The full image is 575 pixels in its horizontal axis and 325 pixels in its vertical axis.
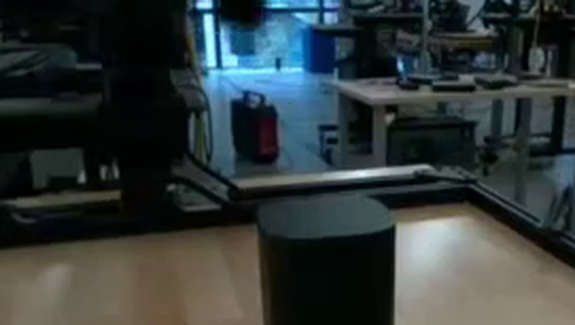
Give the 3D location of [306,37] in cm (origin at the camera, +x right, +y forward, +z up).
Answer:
(15.9, 529.1, 92.0)

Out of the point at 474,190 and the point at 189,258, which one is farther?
the point at 474,190

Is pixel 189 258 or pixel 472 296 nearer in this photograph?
pixel 472 296

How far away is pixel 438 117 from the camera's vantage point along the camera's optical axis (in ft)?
12.085

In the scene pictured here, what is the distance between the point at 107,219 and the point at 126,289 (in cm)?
16.0

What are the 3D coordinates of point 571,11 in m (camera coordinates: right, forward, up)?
(1.873, 4.469, 0.989)

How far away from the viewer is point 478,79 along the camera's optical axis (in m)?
3.400

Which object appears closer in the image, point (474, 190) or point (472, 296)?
point (472, 296)

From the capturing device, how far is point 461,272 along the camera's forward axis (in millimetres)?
602

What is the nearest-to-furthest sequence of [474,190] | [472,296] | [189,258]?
[472,296], [189,258], [474,190]

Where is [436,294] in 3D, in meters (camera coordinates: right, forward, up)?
(0.126, 0.564, -0.111)

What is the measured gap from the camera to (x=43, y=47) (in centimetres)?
127.5

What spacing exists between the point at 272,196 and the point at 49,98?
0.441m

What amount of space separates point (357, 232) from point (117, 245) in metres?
0.483

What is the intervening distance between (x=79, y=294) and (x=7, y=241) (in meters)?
0.170

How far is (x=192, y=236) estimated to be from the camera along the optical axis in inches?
28.50

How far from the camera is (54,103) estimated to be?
1048 mm

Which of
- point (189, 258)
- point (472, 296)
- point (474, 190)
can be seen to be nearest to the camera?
point (472, 296)

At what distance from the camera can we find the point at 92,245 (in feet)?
2.343

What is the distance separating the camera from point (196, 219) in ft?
2.470

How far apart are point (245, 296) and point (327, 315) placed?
30.4 centimetres

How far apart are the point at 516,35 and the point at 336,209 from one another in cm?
442.0

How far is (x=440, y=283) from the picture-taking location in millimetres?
583
